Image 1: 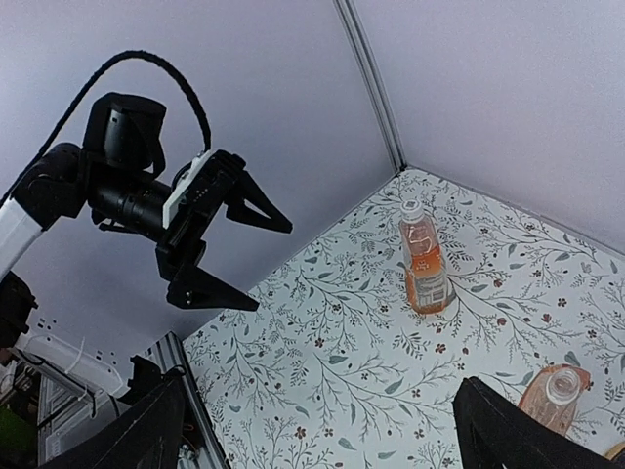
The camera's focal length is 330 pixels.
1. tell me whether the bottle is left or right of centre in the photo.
right
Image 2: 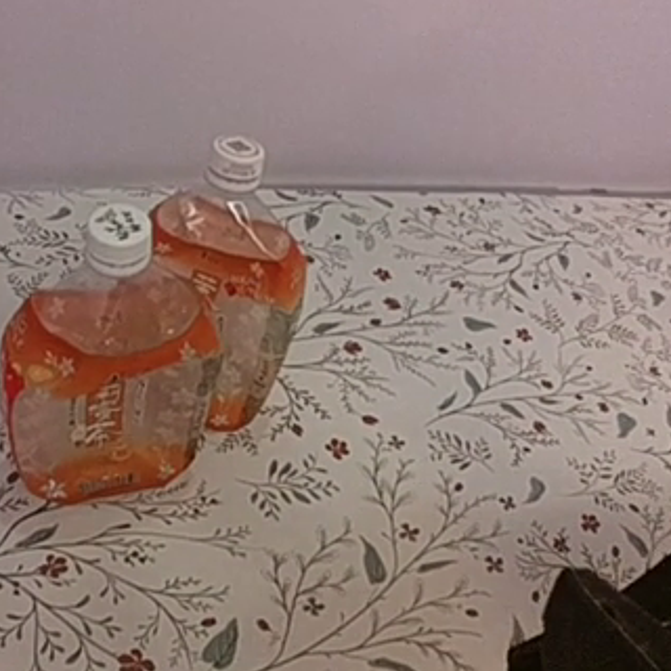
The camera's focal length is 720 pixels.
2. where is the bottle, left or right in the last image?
left
